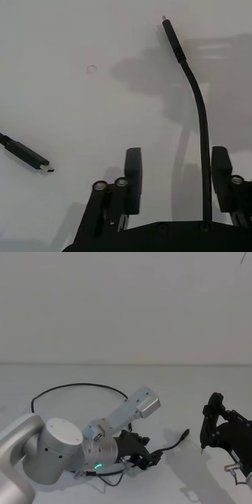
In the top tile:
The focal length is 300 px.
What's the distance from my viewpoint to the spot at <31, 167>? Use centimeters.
19.6 centimeters.
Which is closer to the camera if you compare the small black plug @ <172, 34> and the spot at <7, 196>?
The spot at <7, 196>.
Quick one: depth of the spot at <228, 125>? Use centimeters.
19.9 centimeters.
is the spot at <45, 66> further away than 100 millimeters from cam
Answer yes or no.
Yes.
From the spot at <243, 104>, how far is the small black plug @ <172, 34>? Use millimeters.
77 millimeters.
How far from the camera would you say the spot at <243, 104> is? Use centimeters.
20.7 centimeters.
